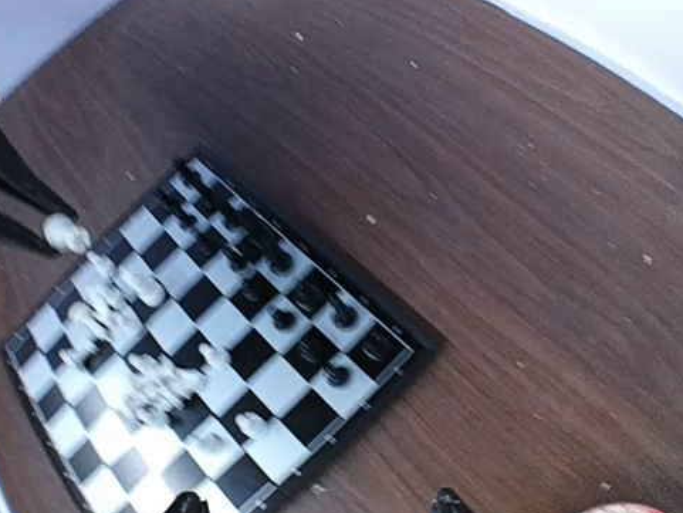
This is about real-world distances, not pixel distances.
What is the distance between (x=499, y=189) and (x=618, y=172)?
11.1 centimetres

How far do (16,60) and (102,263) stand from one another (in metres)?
0.489

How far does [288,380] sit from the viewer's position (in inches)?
12.63

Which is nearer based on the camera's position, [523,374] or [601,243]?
[523,374]

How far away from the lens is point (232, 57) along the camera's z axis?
50.1 centimetres

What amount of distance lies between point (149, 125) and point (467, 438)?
1.409 feet

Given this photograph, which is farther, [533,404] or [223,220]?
[223,220]

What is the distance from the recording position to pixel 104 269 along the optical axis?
1.245 ft

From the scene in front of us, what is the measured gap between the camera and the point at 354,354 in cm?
32.1

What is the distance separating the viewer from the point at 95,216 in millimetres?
437

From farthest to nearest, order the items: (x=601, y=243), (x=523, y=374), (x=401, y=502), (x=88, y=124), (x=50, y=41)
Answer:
1. (x=50, y=41)
2. (x=88, y=124)
3. (x=601, y=243)
4. (x=523, y=374)
5. (x=401, y=502)

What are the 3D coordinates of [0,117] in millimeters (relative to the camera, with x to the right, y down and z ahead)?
(-497, -207, 564)

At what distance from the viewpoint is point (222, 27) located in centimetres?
53.1

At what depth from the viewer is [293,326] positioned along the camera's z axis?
0.336 meters

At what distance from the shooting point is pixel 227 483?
11.64 inches

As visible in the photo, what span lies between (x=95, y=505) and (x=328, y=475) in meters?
0.181

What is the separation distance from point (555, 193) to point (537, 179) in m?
0.020

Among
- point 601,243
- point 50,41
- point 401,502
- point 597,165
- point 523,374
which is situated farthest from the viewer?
point 50,41

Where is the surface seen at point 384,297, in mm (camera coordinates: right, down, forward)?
(30, 29, 335)

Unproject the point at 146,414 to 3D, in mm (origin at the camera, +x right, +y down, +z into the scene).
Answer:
(-138, 114, 314)

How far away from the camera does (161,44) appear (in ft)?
1.778

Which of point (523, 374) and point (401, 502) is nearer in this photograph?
point (401, 502)

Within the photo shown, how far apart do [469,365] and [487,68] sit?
28.4 centimetres
